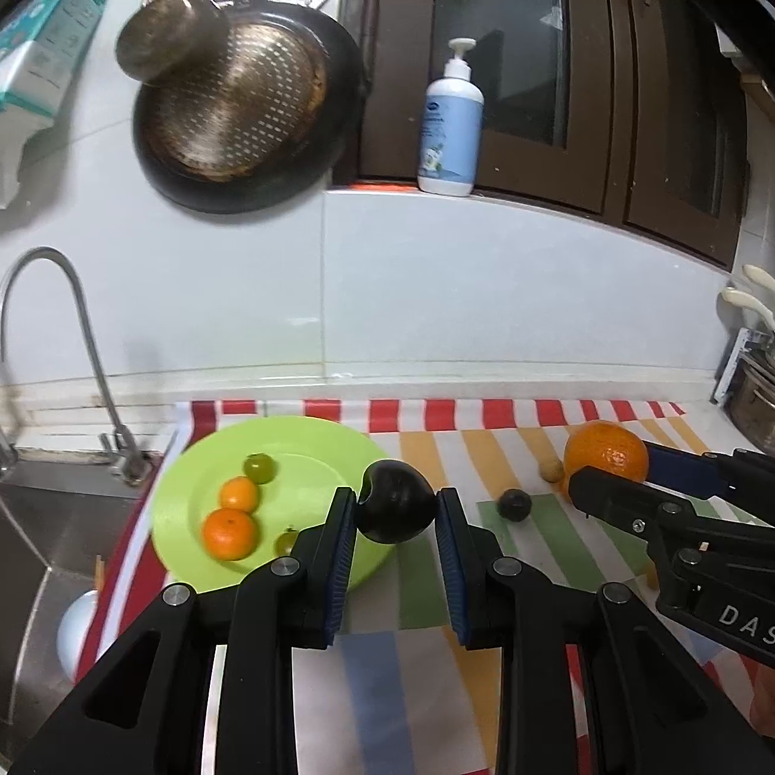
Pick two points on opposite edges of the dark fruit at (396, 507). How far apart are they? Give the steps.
True span ≈ 2.8 cm
Edges: (390, 544), (405, 462)
Apparent span = √((405 − 390)² + (544 − 462)²) = 83 px
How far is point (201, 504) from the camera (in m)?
0.28
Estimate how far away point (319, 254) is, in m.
0.33
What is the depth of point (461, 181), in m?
0.31
